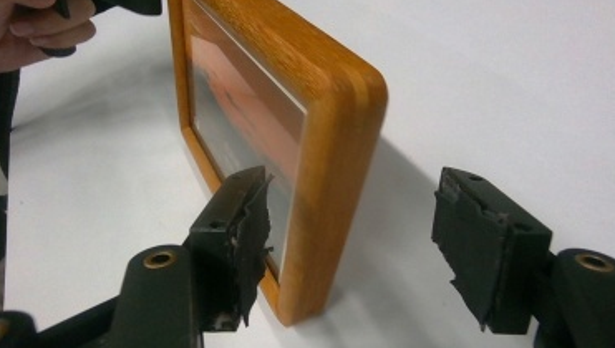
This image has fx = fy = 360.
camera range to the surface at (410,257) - 177 millimeters.
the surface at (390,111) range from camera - 243 millimeters.
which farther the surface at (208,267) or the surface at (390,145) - The surface at (390,145).
